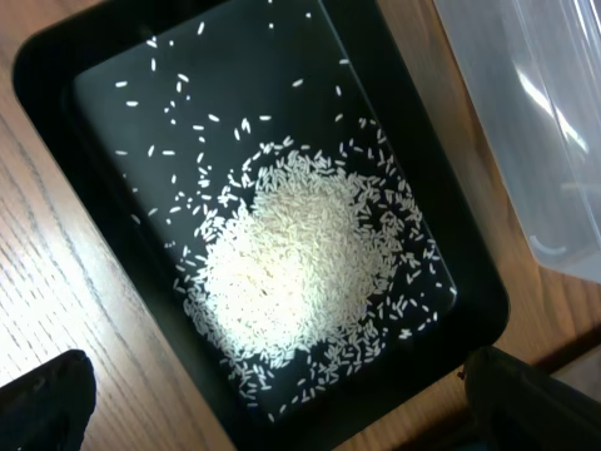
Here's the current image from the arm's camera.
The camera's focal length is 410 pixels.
measured fingertip distance to the black tray @ (58, 77): 204mm
